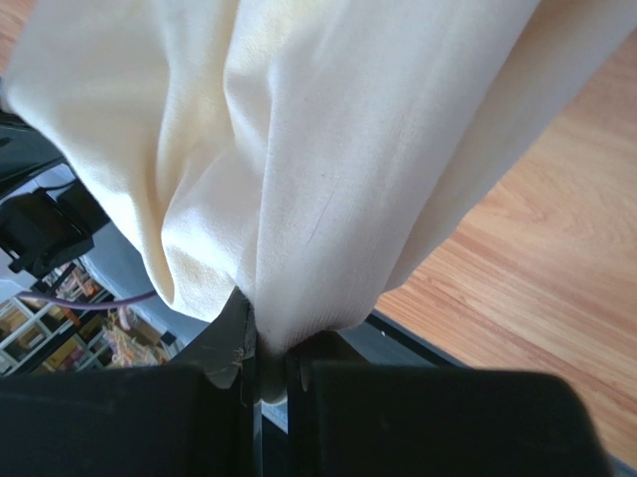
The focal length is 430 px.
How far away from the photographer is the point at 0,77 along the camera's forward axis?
556 millimetres

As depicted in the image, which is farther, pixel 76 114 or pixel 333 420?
pixel 76 114

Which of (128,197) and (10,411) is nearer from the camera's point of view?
(10,411)

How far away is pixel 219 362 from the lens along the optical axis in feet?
0.251

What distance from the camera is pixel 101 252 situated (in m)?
0.824

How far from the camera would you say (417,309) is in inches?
13.48

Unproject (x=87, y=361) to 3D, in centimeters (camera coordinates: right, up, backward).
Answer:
(-237.8, -127.2, -419.1)

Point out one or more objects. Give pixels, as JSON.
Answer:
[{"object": "fabric", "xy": [298, 169]}]

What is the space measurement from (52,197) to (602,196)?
1.751 feet

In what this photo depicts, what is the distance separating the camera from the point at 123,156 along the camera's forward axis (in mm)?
166

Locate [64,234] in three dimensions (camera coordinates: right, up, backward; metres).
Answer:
(-0.284, 0.004, -0.453)

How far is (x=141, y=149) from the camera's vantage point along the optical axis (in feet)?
0.552

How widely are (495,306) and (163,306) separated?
0.673 metres

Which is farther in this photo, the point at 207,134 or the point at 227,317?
the point at 207,134

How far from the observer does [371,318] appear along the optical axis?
39.2 centimetres

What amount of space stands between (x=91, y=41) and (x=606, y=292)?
0.280 m

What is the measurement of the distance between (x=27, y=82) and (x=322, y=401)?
205 millimetres

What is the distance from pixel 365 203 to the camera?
0.333ft
